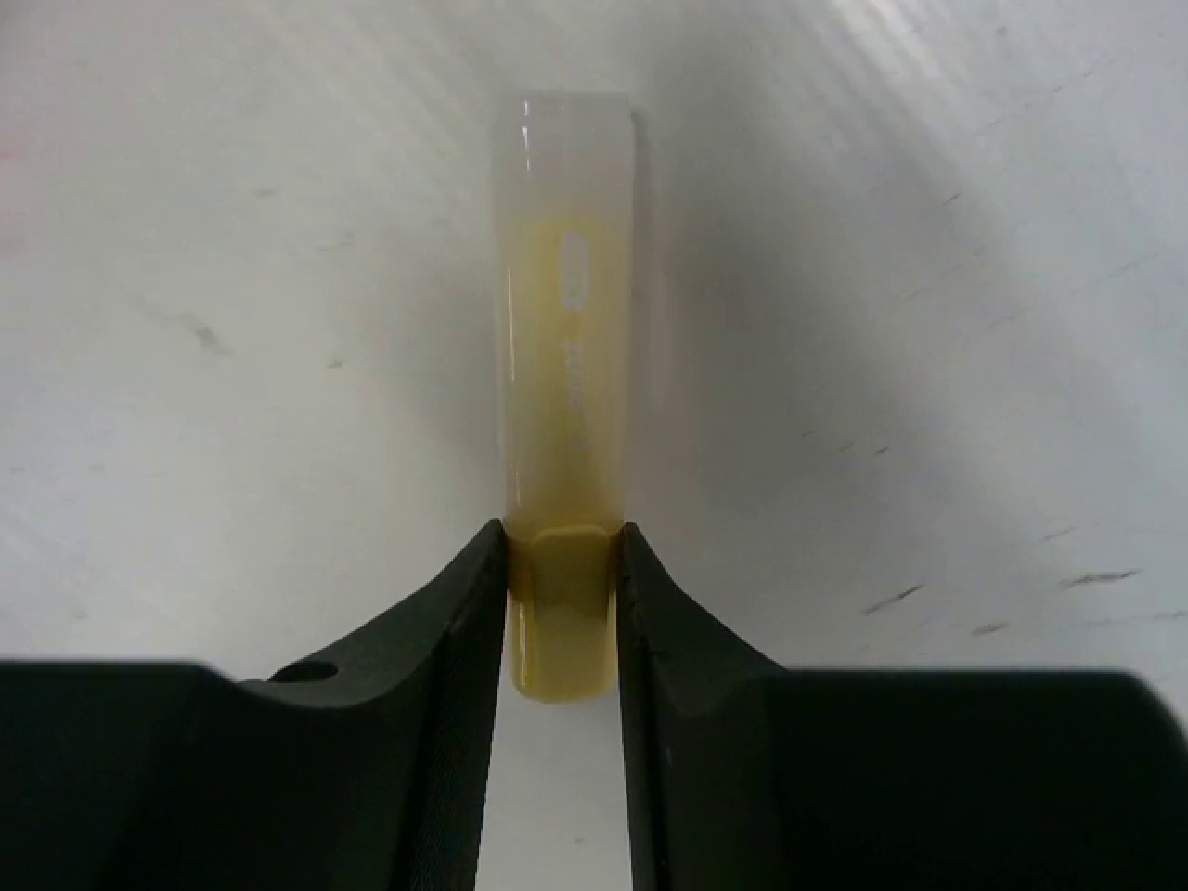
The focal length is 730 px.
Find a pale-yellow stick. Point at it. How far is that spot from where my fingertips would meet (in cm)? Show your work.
Where the fingertips would meet: pixel (563, 537), depth ≈ 14.9 cm
Pale-yellow stick: pixel (567, 314), depth ≈ 13.6 cm
Ahead = object depth − fingertip depth = 13.6 − 14.9 = -1.3 cm
Right of the fingertips ≈ 0.1 cm
Down from the fingertips ≈ -4.3 cm
Total distance = √(ahead² + right² + down²) = √((-1.3)² + 0.1² + (-4.3)²) = 4.5 cm
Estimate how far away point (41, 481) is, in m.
0.193
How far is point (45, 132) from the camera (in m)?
0.144
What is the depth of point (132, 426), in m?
0.179
